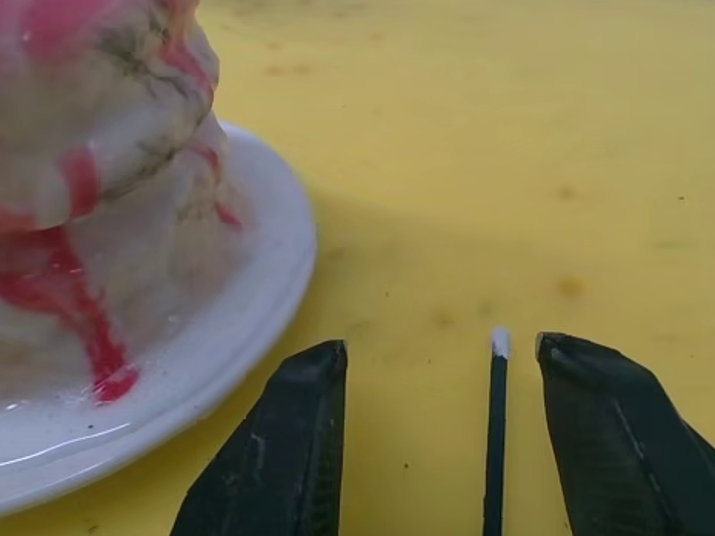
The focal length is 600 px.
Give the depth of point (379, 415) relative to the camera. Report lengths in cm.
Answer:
11.3 cm
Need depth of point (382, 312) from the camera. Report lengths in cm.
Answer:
13.3 cm
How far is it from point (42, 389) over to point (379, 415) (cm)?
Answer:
5.7 cm
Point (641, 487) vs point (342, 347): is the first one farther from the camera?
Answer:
no
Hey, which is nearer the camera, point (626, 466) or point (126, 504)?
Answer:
point (626, 466)
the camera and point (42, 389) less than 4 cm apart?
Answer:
no
